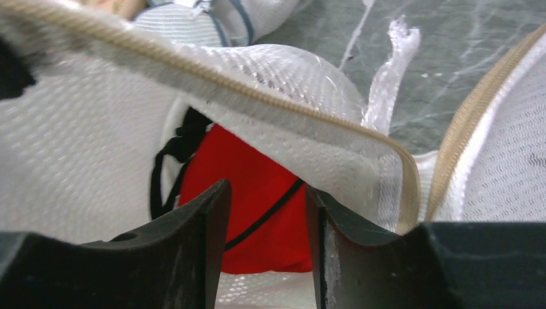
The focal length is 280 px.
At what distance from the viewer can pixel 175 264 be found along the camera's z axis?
7.3 centimetres

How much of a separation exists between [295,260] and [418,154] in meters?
0.126

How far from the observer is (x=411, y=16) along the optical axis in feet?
0.808

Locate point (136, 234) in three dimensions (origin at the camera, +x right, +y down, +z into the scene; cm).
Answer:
(-4.0, 2.3, 7.8)

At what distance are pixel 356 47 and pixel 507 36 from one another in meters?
0.118

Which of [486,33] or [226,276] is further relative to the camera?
[486,33]

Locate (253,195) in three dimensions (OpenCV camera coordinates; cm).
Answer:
(-1.8, 3.1, 20.8)

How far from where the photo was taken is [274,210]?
205 mm

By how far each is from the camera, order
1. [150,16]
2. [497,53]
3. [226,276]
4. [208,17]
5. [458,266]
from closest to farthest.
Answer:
[458,266]
[226,276]
[497,53]
[208,17]
[150,16]

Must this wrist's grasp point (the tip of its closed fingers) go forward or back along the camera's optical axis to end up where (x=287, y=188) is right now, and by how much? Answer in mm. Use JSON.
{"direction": "forward", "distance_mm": 59}

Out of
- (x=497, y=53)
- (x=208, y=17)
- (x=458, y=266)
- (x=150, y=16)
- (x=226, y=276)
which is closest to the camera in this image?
(x=458, y=266)

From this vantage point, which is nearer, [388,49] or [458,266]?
[458,266]

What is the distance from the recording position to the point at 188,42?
27.3cm

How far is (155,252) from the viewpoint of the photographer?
0.205 feet

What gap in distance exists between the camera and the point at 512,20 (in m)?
0.224

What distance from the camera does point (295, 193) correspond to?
207 millimetres

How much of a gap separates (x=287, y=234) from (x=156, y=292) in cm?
14.3

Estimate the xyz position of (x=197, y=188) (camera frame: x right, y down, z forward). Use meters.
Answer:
(-0.058, 0.025, 0.200)

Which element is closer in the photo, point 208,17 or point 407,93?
point 407,93

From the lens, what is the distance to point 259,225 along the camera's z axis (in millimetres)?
204

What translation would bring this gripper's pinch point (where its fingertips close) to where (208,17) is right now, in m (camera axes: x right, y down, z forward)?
(-0.059, -0.145, 0.109)

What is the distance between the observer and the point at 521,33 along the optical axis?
220 mm

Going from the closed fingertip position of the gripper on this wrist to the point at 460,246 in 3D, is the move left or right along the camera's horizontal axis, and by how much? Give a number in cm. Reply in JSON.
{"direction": "right", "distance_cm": 2.7}

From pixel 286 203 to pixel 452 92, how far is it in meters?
0.161

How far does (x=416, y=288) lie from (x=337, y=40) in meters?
0.257

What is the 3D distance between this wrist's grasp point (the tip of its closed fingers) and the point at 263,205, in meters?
0.061

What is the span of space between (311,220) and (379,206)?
0.064 metres
